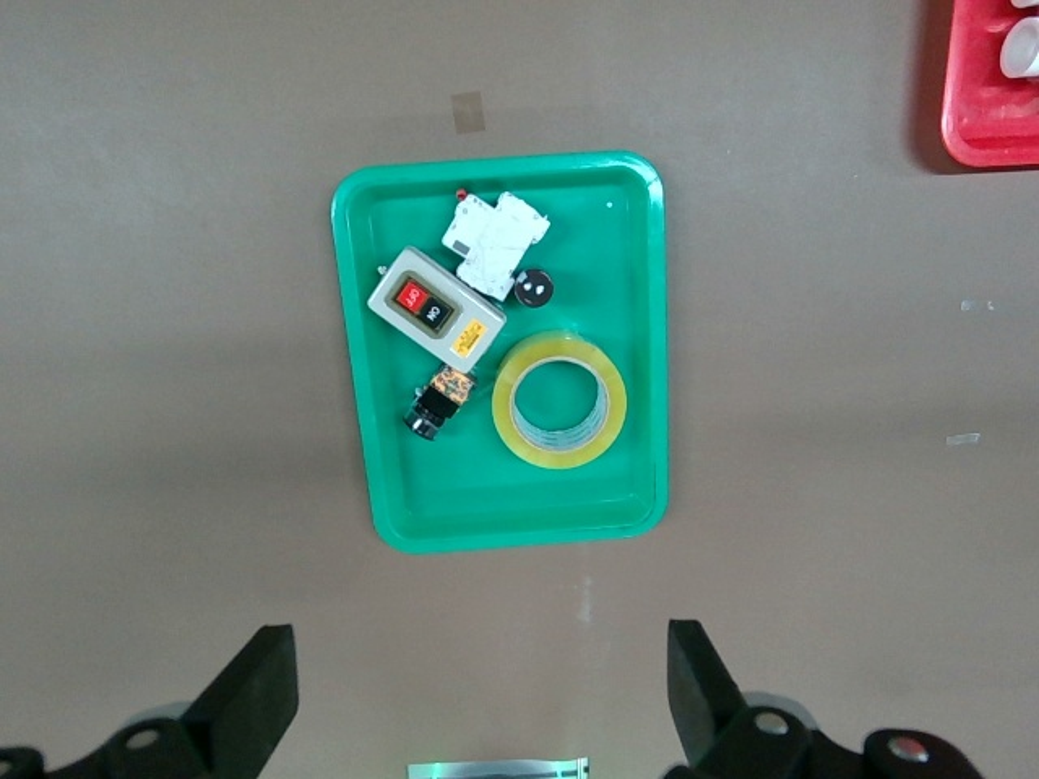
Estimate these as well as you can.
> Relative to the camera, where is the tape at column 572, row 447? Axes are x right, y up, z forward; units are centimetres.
(4.0, -4.3, 53.4)
